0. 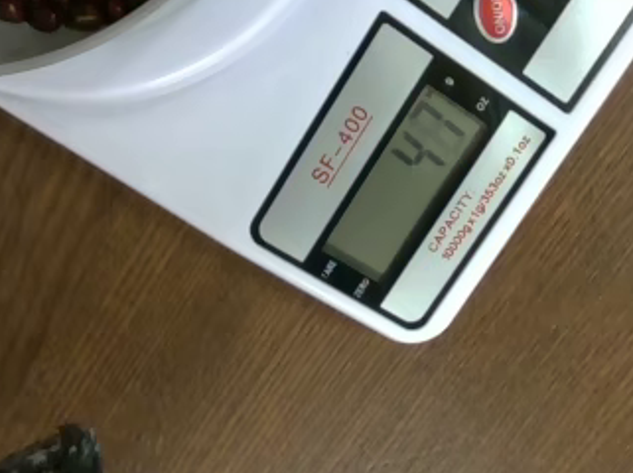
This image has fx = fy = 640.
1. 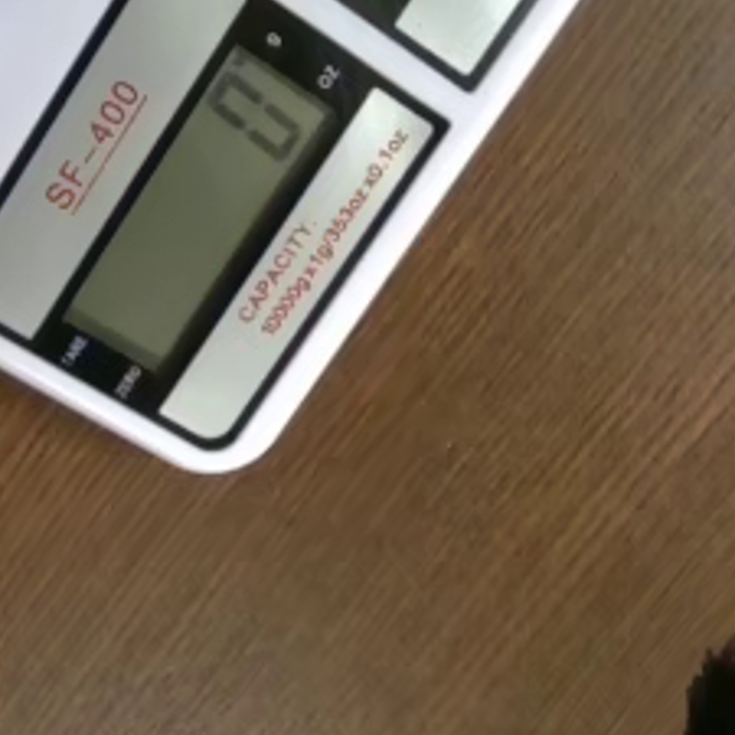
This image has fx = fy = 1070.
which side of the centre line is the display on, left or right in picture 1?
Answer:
left
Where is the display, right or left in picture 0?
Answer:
right
